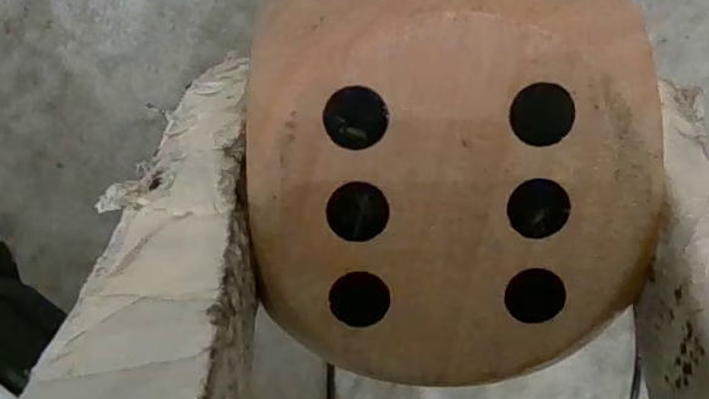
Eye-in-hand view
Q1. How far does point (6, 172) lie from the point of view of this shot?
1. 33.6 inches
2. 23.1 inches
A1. 2.

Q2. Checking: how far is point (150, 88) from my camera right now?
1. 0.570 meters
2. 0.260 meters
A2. 1.

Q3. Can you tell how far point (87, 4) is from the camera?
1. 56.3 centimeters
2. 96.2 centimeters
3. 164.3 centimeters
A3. 1.

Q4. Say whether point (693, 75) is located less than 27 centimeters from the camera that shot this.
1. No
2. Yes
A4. 1.

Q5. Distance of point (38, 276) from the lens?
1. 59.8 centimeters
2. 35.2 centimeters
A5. 1.

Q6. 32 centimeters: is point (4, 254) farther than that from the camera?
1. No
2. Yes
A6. 2.

